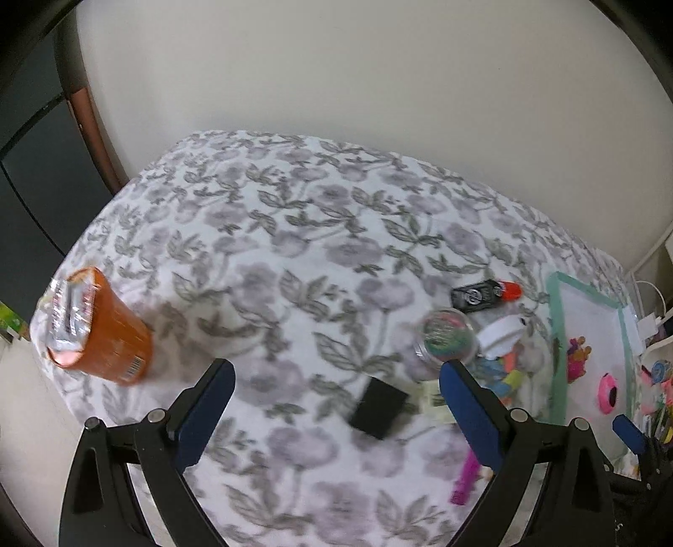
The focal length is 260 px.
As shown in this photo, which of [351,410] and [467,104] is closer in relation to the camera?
[351,410]

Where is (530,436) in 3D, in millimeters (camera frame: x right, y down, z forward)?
(59, 45, 52)

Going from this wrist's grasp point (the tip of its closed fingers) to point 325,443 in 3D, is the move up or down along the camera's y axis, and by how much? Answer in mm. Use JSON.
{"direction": "down", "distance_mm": 115}

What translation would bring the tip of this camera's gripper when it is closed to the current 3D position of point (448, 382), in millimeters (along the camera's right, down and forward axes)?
(51, 7, -27)

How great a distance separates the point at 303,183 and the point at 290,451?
15.46 inches

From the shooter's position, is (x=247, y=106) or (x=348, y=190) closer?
(x=348, y=190)

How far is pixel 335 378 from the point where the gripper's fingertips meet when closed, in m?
0.136

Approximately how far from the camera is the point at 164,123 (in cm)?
59.6

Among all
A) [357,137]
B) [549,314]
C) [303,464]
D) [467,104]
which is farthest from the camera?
[357,137]

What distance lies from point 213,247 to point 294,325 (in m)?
0.173

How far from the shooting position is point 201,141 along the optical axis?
525 mm

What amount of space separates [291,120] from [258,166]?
0.577ft

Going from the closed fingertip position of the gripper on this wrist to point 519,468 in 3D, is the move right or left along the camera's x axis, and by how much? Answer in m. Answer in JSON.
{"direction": "right", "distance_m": 0.048}

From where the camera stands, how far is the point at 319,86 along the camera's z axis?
419mm

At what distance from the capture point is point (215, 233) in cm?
35.2

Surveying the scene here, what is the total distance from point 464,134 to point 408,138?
0.117 m

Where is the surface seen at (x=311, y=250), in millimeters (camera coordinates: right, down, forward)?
(-32, -51, 337)

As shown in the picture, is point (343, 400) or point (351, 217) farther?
point (351, 217)

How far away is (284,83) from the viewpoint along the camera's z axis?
429 millimetres

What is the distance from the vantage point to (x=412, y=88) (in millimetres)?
364

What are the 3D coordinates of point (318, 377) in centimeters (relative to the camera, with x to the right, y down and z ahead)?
(-1.8, 9.1, 25.5)

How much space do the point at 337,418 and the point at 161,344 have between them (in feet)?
0.742

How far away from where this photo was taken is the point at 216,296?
29.8 centimetres

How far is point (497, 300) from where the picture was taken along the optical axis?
11.01 inches

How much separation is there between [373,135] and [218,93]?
42.7 centimetres

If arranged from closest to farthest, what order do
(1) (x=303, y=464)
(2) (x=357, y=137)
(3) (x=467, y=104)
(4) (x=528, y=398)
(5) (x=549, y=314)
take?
(1) (x=303, y=464), (4) (x=528, y=398), (5) (x=549, y=314), (3) (x=467, y=104), (2) (x=357, y=137)

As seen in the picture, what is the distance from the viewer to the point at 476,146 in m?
0.403
